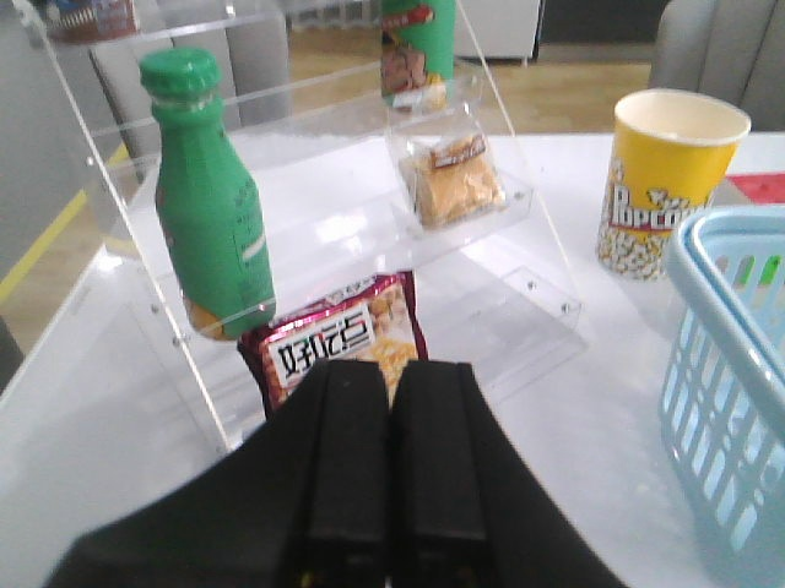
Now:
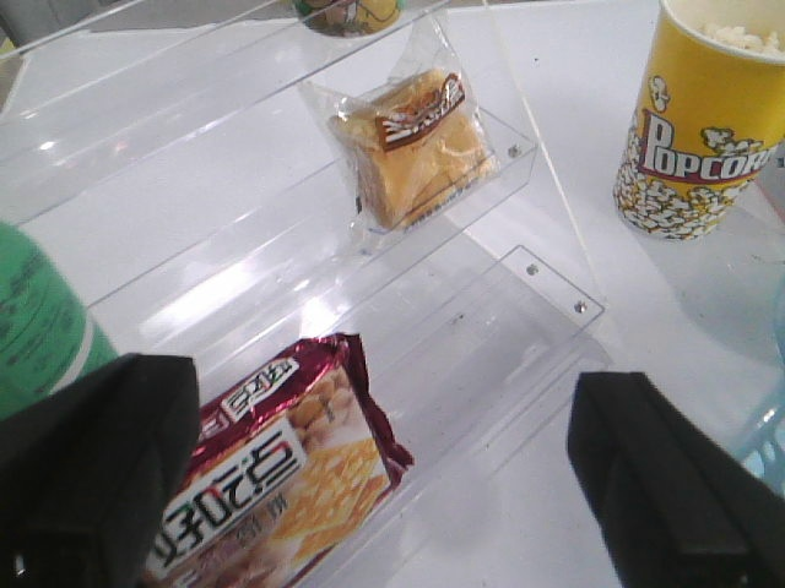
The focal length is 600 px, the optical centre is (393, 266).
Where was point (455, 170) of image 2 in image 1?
[478, 196]
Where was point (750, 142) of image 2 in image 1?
[680, 199]
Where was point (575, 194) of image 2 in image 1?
[569, 249]
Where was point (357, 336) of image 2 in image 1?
[411, 272]
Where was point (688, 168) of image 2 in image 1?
[642, 219]
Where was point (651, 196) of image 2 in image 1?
[620, 244]
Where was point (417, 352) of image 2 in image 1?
[446, 333]
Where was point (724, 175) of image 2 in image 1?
[667, 225]
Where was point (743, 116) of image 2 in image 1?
[674, 181]
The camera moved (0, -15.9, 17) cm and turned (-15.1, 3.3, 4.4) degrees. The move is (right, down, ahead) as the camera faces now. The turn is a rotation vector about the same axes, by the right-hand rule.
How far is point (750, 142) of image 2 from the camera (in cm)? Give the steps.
Same point in image 1: (680, 199)
Lens distortion: small
With the camera's turn undone = (680, 199) rotated by (15.1, -3.3, -4.4) degrees = (645, 12)
Shift in y = 12 - 142 = -130 px
Pixels from centre = 12 - 266 = -254 px
Depth = (focal length * move down - pixels from centre * move ahead) / shift = (600 * (-15.9) - (-254) * 17) / (-130) = (-9540 - (-4318)) / (-130) = -5222 / (-130) = 40.2 cm
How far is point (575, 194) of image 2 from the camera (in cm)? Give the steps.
Same point in image 1: (569, 249)
Lens distortion: small
With the camera's turn undone = (569, 249) rotated by (15.1, -3.3, -4.4) degrees = (531, 75)
Shift in y = 75 - 194 = -119 px
Pixels from centre = 75 - 266 = -191 px
Depth = (focal length * move down - pixels from centre * move ahead) / shift = (600 * (-15.9) - (-191) * 17) / (-119) = (-9540 - (-3247)) / (-119) = -6293 / (-119) = 52.9 cm
